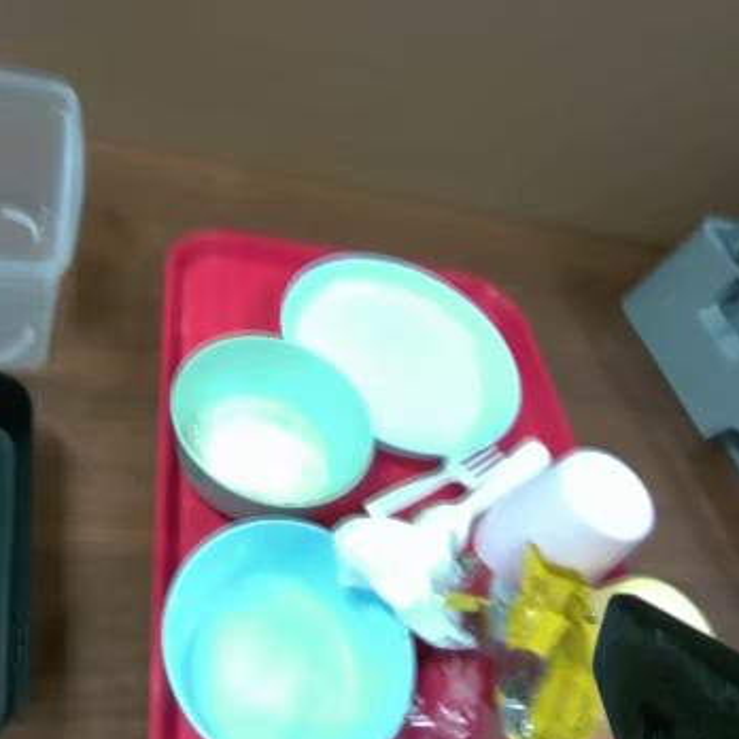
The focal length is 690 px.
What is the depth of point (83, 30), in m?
0.526
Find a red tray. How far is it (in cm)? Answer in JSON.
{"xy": [232, 268], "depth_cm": 53.2}
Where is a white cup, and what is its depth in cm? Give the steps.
Pixel: (580, 510)
Endpoints: (534, 479), (598, 577)
Size in the image = √((598 - 534)² + (577 - 479)²) = 117 px
True size ≈ 6.3 cm
Distance = focal length × true size / size in the image = 690 × 6.3 / 117 = 37.2 cm
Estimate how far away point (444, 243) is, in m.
0.640
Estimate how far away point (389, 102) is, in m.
0.596
